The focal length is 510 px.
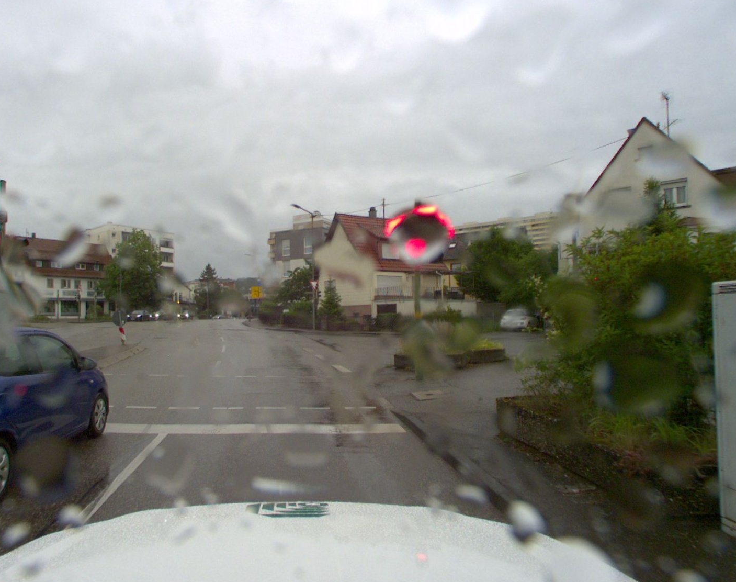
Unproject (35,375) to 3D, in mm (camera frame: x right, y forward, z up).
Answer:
(-3123, 4280, -781)

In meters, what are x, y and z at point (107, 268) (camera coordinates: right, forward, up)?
(-39.48, 71.28, 3.38)

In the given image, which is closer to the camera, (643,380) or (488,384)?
(643,380)

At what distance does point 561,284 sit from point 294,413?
13.8 ft

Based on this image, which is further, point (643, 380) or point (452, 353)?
point (452, 353)

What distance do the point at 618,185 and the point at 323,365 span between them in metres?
22.3

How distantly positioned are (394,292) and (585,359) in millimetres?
34273

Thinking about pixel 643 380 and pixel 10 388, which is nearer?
pixel 10 388

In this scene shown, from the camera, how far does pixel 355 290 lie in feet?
130

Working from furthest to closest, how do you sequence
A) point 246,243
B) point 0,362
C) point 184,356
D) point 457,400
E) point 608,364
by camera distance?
point 246,243 → point 184,356 → point 457,400 → point 608,364 → point 0,362

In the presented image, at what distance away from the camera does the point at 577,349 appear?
4.85 metres

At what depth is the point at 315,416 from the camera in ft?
23.7

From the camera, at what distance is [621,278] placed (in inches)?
164

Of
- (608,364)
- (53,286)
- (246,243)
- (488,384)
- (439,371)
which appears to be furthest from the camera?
(53,286)

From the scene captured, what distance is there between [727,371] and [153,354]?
1574 cm

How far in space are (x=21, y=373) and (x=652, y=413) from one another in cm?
535

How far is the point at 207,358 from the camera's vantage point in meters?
15.2

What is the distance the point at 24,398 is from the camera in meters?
3.92

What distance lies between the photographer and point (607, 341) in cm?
436

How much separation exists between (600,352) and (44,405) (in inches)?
193

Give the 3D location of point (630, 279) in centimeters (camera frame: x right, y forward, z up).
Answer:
(198, 438, 8)

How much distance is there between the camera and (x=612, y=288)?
4.31 m

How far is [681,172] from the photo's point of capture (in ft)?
92.9
